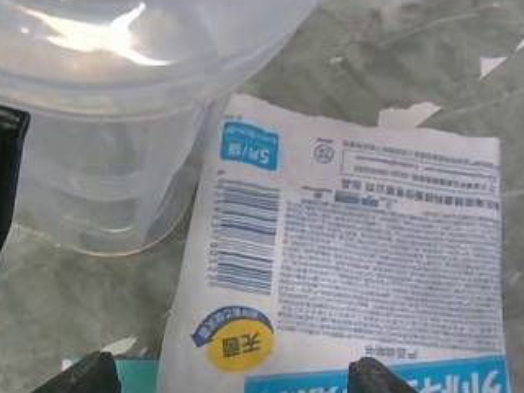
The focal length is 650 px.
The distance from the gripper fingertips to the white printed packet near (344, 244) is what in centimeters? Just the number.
4.2

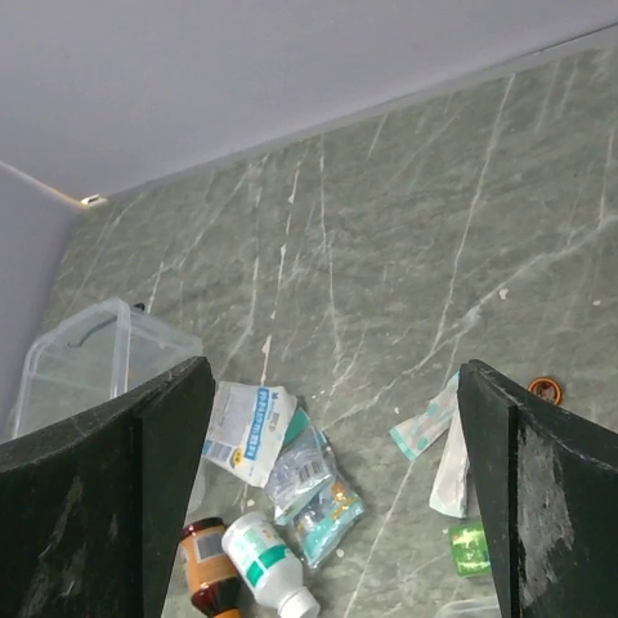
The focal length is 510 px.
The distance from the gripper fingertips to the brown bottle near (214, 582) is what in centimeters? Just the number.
38.9

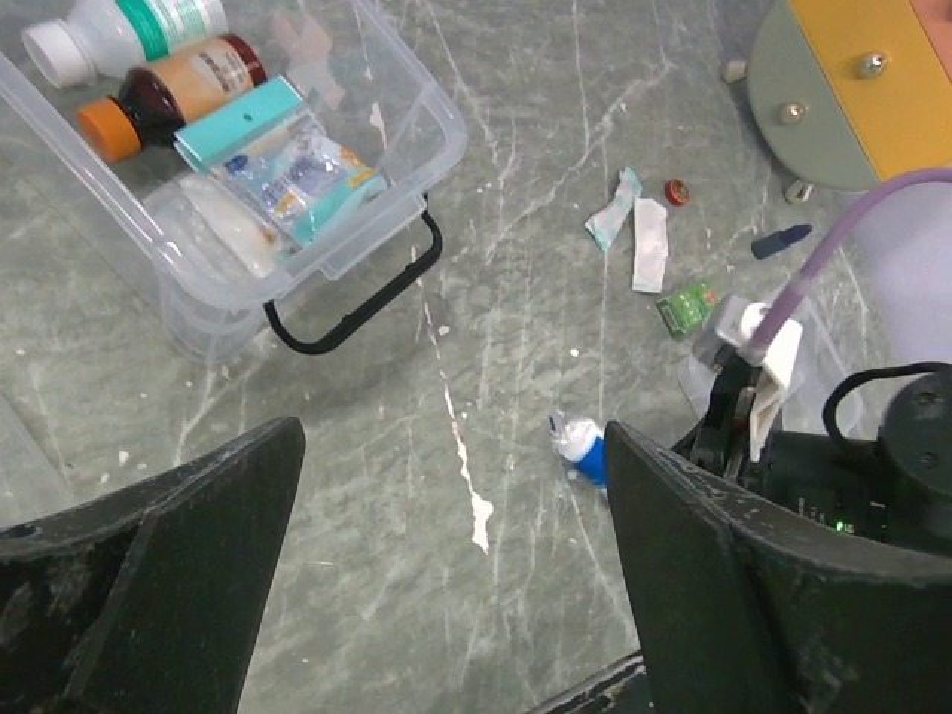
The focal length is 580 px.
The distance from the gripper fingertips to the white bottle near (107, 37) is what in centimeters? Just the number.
31.2

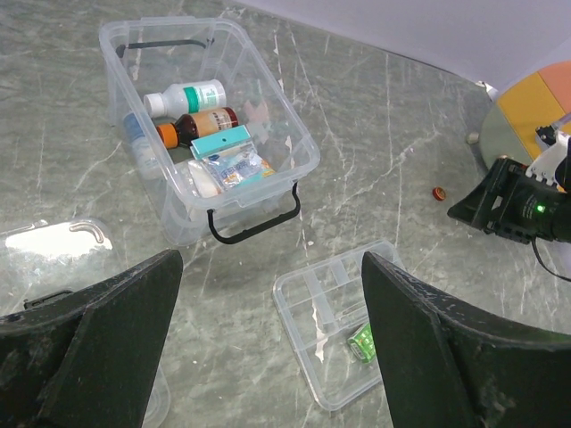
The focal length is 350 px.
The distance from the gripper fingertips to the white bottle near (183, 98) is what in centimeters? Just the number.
35.6

